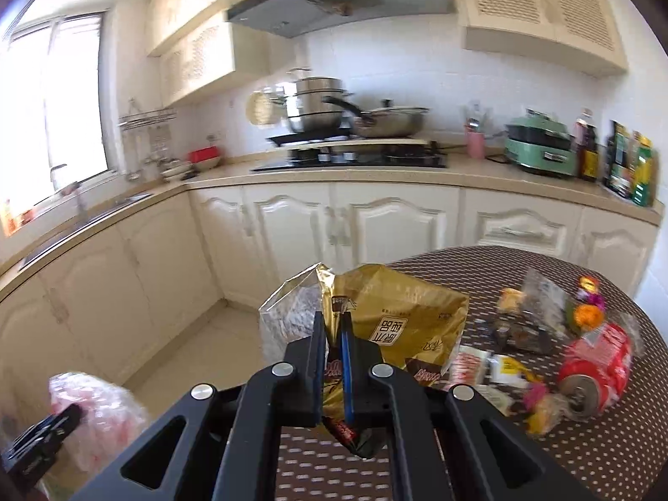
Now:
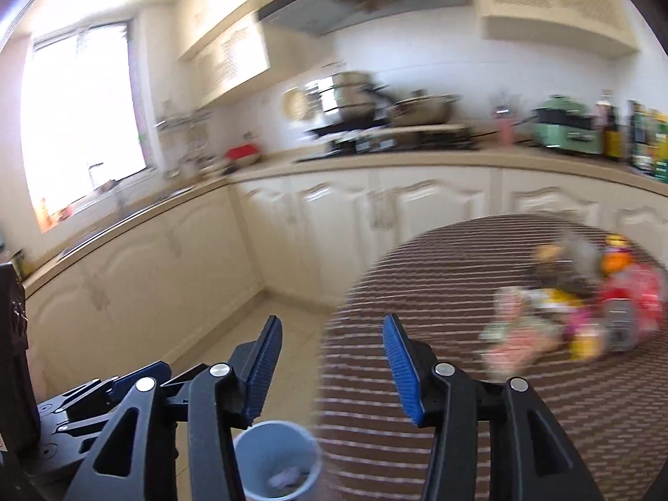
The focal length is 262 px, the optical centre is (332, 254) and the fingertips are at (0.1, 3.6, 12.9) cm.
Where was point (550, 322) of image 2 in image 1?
[506, 395]
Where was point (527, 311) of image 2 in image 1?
[484, 382]
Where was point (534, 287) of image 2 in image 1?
[493, 352]
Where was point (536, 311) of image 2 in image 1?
[493, 384]
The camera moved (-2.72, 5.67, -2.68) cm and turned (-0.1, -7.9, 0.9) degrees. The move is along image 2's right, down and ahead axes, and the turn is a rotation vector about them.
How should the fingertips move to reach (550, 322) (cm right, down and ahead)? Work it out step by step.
Match in image 1: (506, 395)
Lens distortion: too large to triangulate
Depth ~ 17.6 cm
Right of the camera ~ 20.5 cm
Down from the camera ~ 6.5 cm
Offset = (right, down, depth) - fingertips = (20.5, 6.5, 17.6) - (0.1, 3.6, 12.9) = (20.4, 2.9, 4.7) cm
Between the fingers? no
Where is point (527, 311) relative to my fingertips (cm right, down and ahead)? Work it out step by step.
Match in image 1: (484, 382)
Lens distortion: too large to triangulate
Depth ~ 20.2 cm
Right of the camera ~ 19.3 cm
Down from the camera ~ 5.7 cm
Offset = (right, down, depth) - fingertips = (19.3, 5.7, 20.2) - (0.1, 3.6, 12.9) = (19.2, 2.1, 7.3) cm
Between the fingers? no
